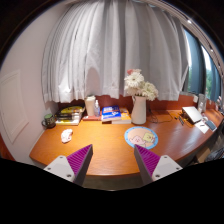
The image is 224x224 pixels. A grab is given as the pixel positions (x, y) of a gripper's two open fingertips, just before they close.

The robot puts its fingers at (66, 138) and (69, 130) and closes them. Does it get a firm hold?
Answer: No

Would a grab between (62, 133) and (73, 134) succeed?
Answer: Yes

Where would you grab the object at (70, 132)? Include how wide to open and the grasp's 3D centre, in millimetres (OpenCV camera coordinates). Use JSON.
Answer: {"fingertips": [[60, 136], [72, 137]], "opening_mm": 89, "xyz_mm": [-295, 162, 491]}

